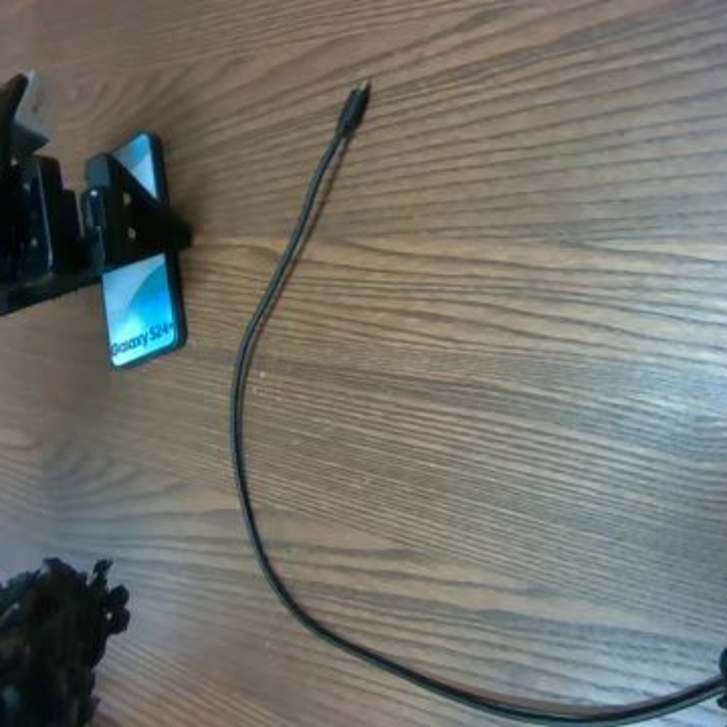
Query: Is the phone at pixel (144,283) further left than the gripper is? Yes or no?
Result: yes
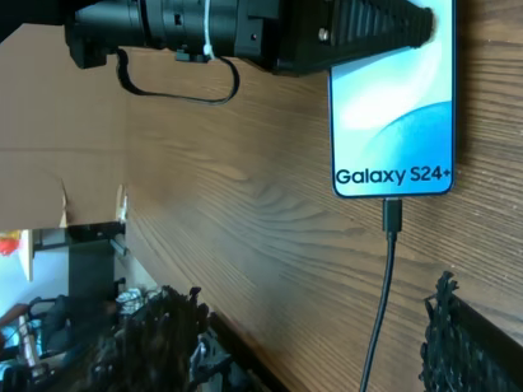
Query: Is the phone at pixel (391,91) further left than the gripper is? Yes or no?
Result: no
